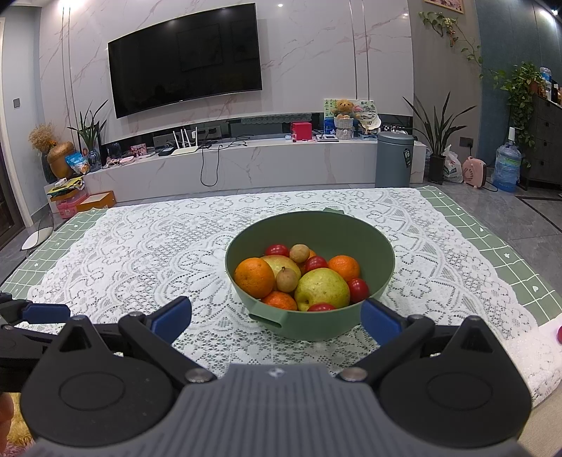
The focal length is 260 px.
Question: Looking at this photo, is the spot at pixel column 164, row 301 or the spot at pixel column 200, row 36 farther from where the picture was taken?
Answer: spot at pixel column 200, row 36

Question: What is the distance between the yellow-green apple at pixel column 323, row 287 and the green bowl at pixel column 381, row 253, measured point to point? I need it in cm. Leave out the unit.
Answer: 9.2

Question: How far away from the viewer does the yellow-green apple at pixel column 323, row 287 sit? I need it in cm. Leave out the unit.
Answer: 28.1

Question: For this image, determine the depth of the spot at pixel column 283, row 142. I need it in cm. Leave out the unit.
Answer: 179.1

Question: Tell me the distance from the viewpoint to the spot at pixel column 61, row 255. I need it in cm. Leave out the unit.
Answer: 49.1

Question: Tell which is farther away: the spot at pixel column 147, row 56 or the green bowl at pixel column 381, row 253.
Answer: spot at pixel column 147, row 56

Question: Can you tell how far the spot at pixel column 474, row 302 is from the camera? I need it in cm. Leave out the unit.
Answer: 29.0

Question: So how far away from us is the spot at pixel column 88, row 419 in this picture? I need it in cm. Leave out the unit.
Answer: 3.4

